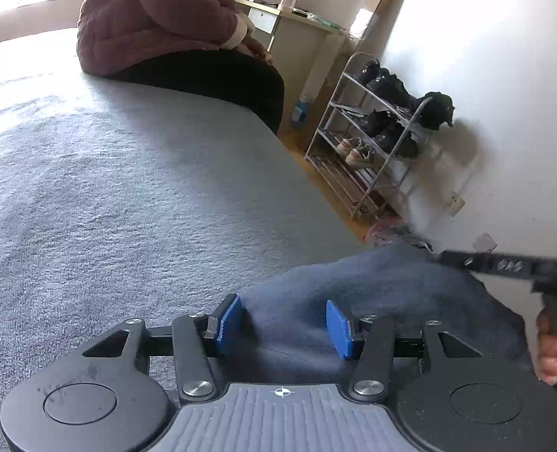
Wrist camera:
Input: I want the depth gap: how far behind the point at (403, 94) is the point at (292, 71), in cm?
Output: 35.7cm
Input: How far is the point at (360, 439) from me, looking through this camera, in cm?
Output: 4.4cm
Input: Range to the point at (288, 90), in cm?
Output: 143.4cm
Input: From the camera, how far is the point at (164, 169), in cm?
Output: 31.6cm
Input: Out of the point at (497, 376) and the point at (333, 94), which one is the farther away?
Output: the point at (333, 94)
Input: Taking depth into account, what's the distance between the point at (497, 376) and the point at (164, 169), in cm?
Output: 34.4cm
